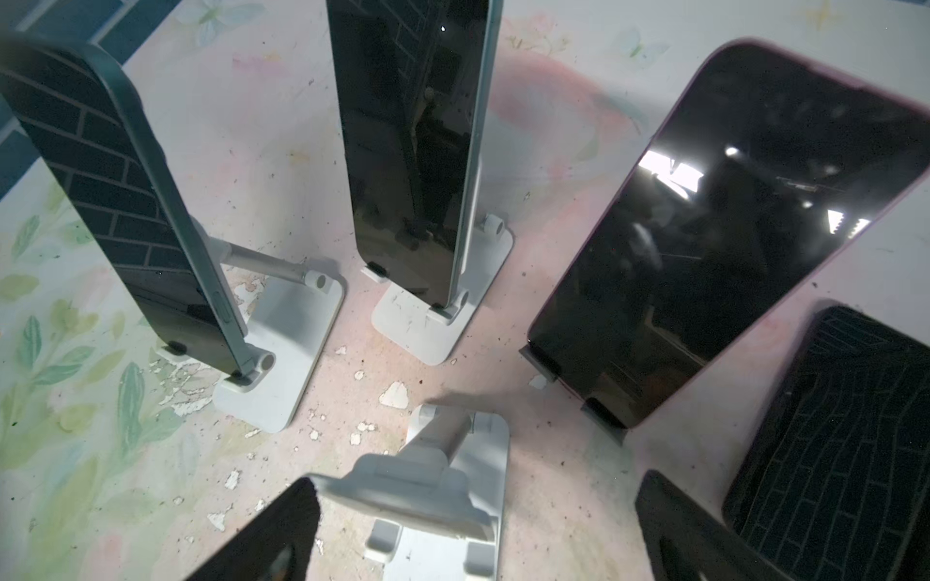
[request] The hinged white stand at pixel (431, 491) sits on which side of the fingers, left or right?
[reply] left
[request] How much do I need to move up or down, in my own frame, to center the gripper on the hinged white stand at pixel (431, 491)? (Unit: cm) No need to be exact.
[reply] down by 2
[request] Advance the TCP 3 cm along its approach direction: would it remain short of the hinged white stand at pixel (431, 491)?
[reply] no
